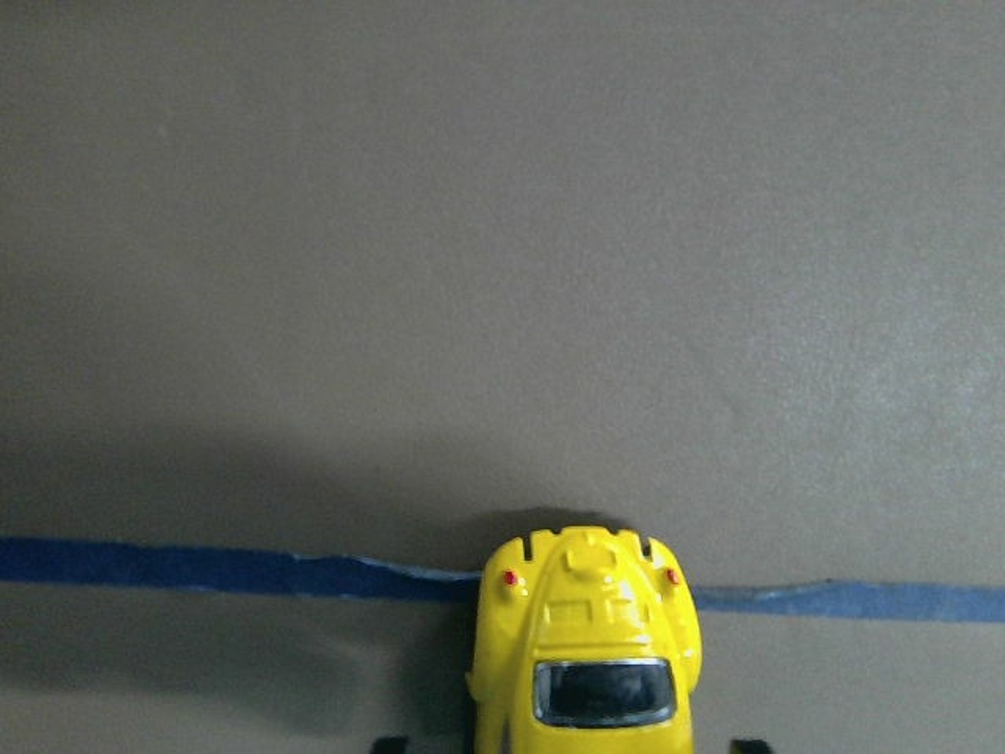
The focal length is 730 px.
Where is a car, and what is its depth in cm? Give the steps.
Location: (588, 635)
Edge pixels: (475, 640), (701, 640)
Size in pixels = 701 - 475 = 226 px
Physical size ~ 4.4 cm
Depth = focal length * physical size / size in pixels = 730 * 4.4 / 226 = 14.2 cm
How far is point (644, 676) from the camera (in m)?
0.13
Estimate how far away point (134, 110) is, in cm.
13.4
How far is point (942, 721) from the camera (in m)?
0.18
